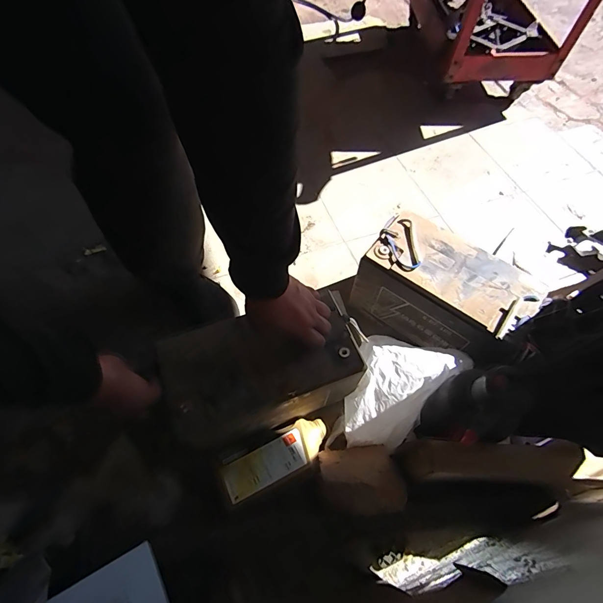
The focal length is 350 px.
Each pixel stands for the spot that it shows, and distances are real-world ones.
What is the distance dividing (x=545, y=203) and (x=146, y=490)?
127.1 cm

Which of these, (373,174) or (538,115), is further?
(538,115)

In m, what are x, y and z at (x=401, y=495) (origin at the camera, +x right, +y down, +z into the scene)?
(0.164, 0.317, 0.576)

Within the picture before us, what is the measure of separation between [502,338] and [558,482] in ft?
0.737

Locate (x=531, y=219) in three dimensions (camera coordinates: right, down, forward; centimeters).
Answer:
(66.9, -23.7, 102.5)

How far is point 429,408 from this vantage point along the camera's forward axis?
0.662 m

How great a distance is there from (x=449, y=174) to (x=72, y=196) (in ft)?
3.613

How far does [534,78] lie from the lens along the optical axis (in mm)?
1182

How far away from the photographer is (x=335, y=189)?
3.597 ft

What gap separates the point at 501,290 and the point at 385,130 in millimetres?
903

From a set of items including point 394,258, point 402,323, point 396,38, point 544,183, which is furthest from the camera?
point 396,38

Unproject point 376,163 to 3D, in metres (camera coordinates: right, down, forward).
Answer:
(0.242, -0.445, 1.134)

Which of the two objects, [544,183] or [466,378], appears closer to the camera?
[466,378]

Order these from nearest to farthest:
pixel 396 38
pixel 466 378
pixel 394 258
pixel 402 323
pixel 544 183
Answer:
pixel 466 378
pixel 394 258
pixel 402 323
pixel 544 183
pixel 396 38

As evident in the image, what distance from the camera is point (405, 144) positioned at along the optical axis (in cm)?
124.8

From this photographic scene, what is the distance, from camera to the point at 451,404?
2.021ft

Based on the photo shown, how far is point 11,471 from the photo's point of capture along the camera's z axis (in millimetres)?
637

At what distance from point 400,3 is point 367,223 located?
137.4cm

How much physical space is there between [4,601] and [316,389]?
496mm

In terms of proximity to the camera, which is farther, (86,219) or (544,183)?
(544,183)

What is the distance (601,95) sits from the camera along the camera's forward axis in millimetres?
1345

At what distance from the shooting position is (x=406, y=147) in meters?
1.248

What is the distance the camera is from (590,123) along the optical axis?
48.85 inches
